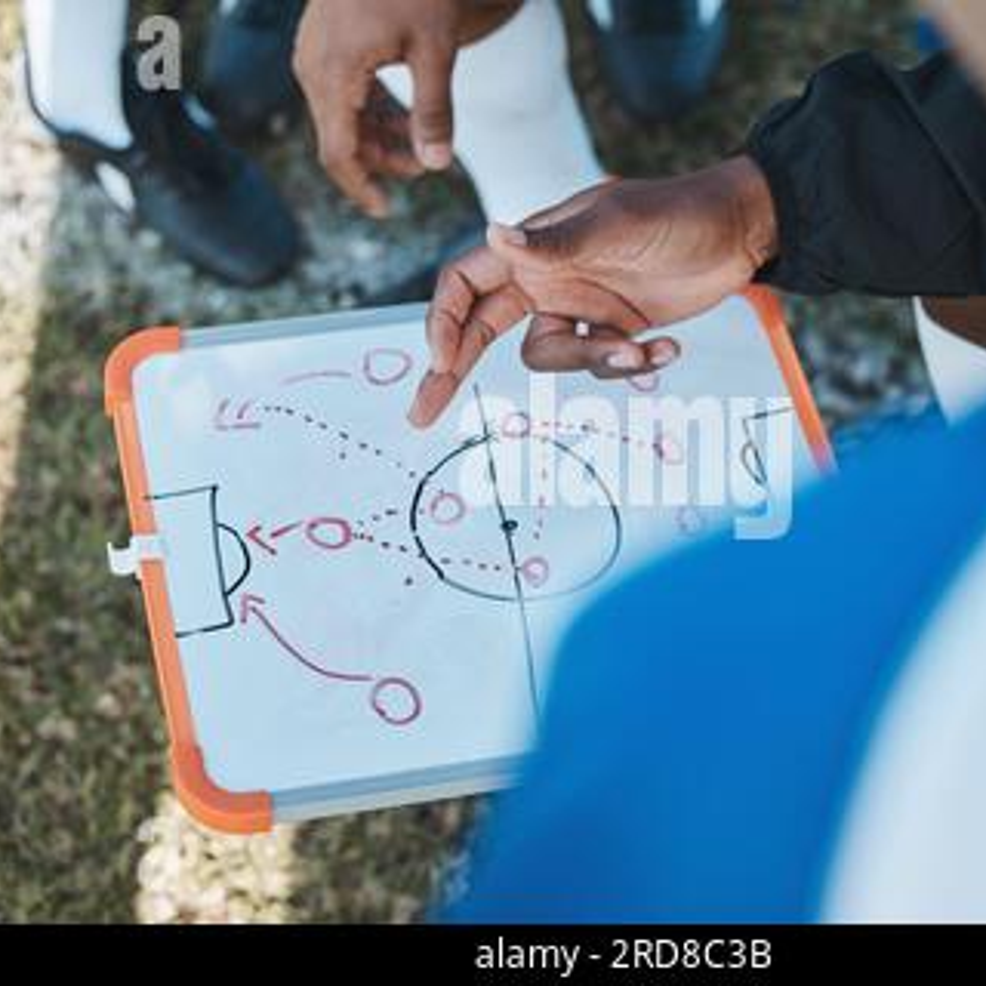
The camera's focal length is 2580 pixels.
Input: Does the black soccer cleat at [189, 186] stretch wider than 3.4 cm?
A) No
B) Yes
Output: B
